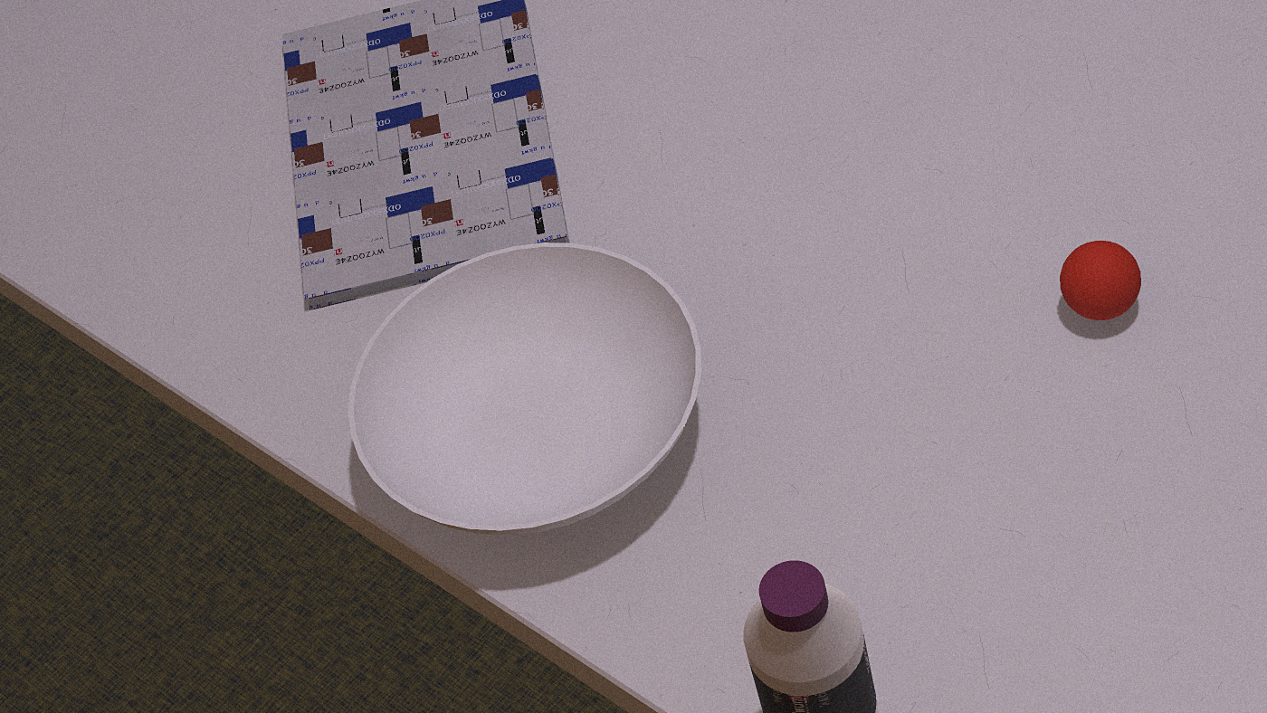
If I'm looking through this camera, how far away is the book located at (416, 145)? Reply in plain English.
The book located at (416, 145) sits 1.44 meters from the camera.

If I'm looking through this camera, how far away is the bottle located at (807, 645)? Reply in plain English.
The bottle located at (807, 645) sits 1.07 meters from the camera.

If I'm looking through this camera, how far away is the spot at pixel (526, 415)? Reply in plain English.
The spot at pixel (526, 415) sits 1.30 meters from the camera.

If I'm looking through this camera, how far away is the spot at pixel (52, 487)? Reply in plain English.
The spot at pixel (52, 487) sits 2.27 meters from the camera.

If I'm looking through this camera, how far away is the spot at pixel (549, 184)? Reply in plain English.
The spot at pixel (549, 184) sits 1.39 meters from the camera.

